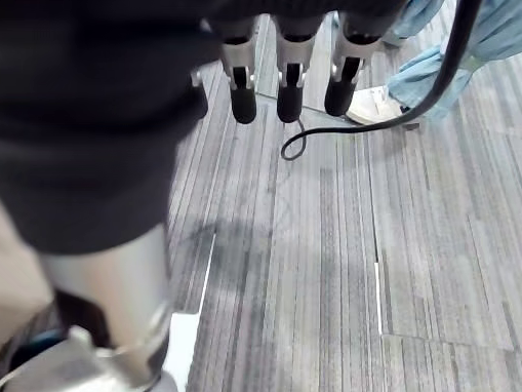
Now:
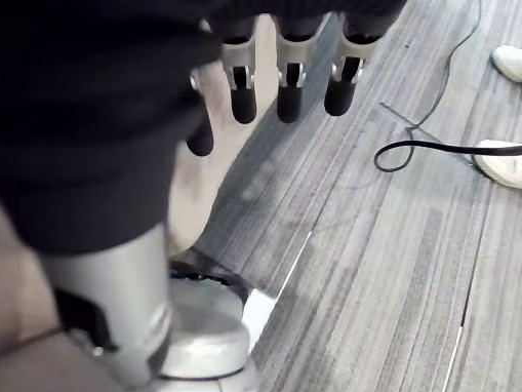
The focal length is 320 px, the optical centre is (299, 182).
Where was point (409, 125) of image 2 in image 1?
moved
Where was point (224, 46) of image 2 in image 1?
on the gripper
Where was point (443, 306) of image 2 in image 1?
on the gripper
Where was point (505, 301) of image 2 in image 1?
on the gripper
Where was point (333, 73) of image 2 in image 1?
on the gripper
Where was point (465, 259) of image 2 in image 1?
on the gripper
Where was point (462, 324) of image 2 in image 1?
on the gripper
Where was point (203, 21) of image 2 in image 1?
on the gripper
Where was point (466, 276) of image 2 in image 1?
on the gripper
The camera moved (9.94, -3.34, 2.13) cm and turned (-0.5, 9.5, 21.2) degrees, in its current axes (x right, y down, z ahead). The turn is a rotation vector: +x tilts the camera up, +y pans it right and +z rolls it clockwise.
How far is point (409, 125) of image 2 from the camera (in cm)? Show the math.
Same point in image 1: it moved, so can't triangulate
Estimated depth ~ 5.8 cm
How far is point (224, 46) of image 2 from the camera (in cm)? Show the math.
Same point in image 1: it moves with the camera, so can't triangulate
Estimated depth ~ 12.1 cm
